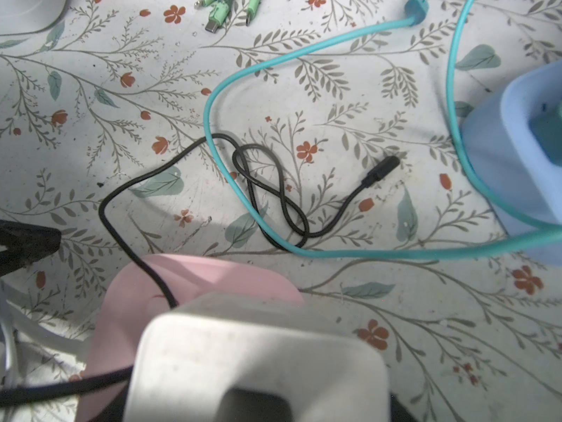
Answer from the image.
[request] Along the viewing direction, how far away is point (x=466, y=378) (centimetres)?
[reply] about 13.6cm
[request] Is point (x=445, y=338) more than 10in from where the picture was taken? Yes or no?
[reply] no
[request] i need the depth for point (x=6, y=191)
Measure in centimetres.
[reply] about 13.8cm
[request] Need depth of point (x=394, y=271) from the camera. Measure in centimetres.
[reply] about 14.4cm
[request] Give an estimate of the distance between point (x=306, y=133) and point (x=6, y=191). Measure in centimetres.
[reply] about 20.2cm
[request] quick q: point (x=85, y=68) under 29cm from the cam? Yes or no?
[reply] yes
